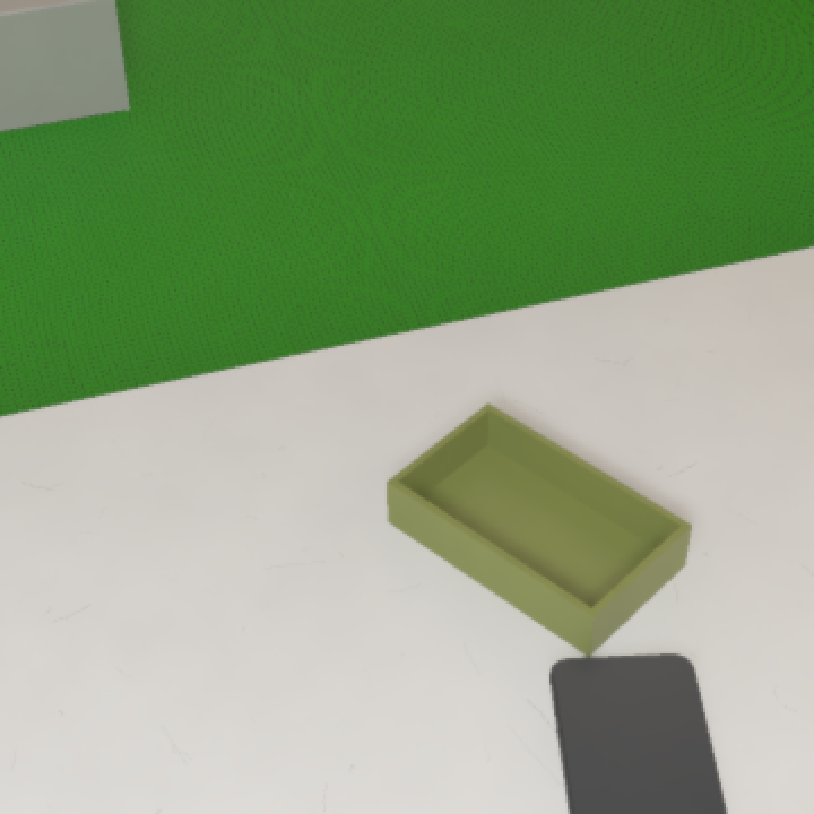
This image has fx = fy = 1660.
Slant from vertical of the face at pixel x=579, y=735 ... 90°
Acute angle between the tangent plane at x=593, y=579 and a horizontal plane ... 0°
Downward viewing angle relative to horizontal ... 43°
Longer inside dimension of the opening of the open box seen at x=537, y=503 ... 13.3 centimeters
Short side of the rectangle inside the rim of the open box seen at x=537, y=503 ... 7.7 centimeters
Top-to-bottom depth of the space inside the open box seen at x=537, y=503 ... 2.8 centimeters
